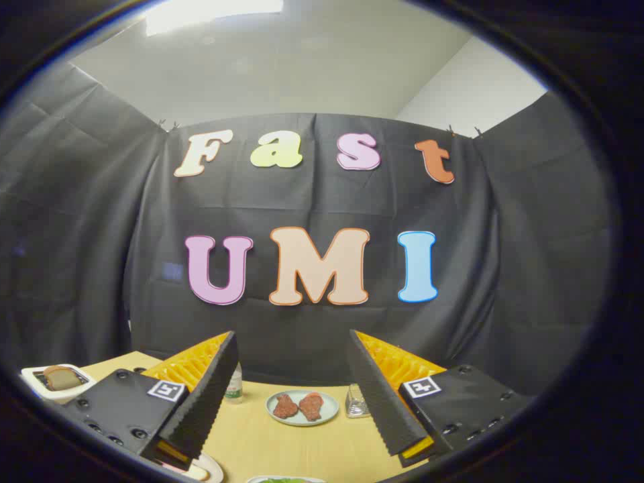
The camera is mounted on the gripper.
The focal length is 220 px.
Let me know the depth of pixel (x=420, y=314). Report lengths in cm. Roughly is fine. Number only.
72

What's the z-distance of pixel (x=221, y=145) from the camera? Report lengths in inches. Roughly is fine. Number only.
34

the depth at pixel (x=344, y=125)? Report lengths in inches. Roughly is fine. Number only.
35

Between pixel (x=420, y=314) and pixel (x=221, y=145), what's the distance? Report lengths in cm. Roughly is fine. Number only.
119

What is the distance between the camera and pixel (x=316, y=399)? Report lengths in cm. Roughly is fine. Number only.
48

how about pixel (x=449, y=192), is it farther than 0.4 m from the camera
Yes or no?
yes

